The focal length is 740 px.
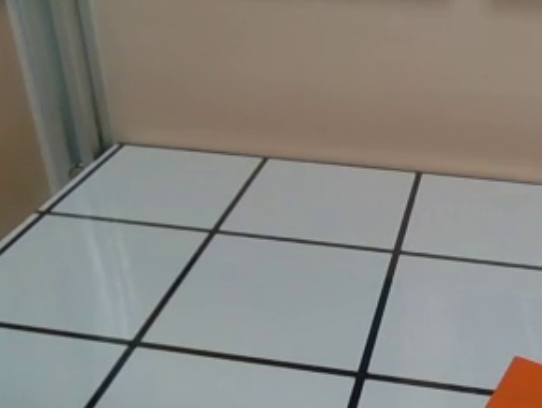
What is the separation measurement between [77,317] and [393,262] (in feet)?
0.50

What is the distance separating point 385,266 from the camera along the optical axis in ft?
1.22

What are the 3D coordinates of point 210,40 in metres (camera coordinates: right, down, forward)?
(-0.038, -0.105, 0.507)

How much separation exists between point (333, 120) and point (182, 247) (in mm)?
159

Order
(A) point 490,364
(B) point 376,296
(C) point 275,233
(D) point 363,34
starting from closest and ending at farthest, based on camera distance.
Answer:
(A) point 490,364
(B) point 376,296
(C) point 275,233
(D) point 363,34

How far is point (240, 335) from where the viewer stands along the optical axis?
0.33m

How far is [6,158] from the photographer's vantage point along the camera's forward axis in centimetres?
47.1

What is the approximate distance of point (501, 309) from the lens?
0.33m

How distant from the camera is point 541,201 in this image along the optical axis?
1.398 ft

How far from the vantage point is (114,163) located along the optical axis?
0.49 m

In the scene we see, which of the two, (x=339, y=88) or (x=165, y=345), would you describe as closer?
(x=165, y=345)

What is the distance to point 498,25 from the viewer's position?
0.45 metres

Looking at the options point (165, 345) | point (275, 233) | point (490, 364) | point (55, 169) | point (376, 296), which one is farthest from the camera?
point (55, 169)

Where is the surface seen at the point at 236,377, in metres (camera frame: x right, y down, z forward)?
(-0.014, 0.071, 0.301)

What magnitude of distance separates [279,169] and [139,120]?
122mm

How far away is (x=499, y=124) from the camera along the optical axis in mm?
472

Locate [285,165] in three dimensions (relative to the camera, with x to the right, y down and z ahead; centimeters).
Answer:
(1.0, -2.4, 48.2)

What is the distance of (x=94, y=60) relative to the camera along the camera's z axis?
1.732 ft

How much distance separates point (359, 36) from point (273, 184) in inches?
4.26

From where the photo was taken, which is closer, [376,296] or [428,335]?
[428,335]

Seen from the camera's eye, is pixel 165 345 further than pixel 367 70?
No

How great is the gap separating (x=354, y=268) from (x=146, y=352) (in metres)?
0.11

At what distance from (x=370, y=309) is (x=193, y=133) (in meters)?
0.24
